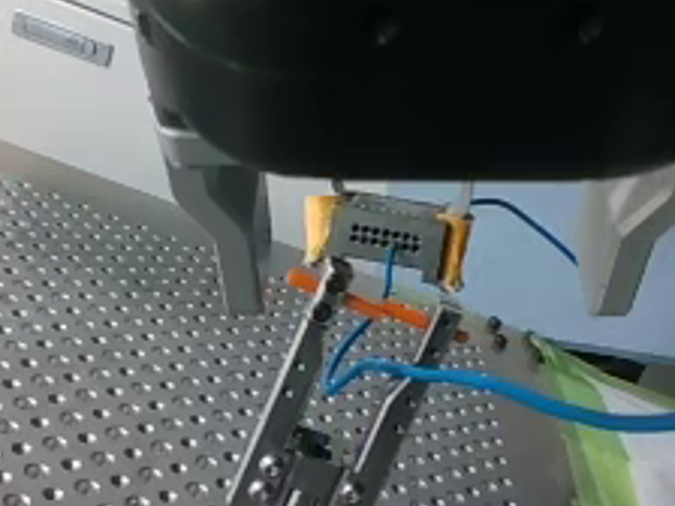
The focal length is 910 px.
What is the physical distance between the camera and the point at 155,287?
21.07 inches

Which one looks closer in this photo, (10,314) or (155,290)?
(10,314)

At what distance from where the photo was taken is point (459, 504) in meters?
0.440

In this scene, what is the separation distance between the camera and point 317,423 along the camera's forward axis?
46.1 centimetres

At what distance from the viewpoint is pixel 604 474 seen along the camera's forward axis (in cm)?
52.3

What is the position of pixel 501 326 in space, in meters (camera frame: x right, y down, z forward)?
(0.123, 0.055, 0.684)

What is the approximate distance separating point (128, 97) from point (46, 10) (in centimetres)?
13.4

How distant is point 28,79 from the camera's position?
3.630 feet

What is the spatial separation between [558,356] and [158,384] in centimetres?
33.5

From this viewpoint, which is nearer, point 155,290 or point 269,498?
point 269,498

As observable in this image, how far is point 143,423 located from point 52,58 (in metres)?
0.793

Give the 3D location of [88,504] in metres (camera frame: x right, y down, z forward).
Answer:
(-0.094, 0.095, 0.349)

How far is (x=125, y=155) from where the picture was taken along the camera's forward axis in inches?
44.29

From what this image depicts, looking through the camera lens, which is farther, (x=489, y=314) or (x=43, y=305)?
(x=489, y=314)

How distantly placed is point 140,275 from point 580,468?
27.7cm

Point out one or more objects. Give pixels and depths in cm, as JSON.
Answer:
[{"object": "metal clip", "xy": [314, 438], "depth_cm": 20.7}]

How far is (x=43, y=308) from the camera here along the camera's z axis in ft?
1.537

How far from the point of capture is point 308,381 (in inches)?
7.74
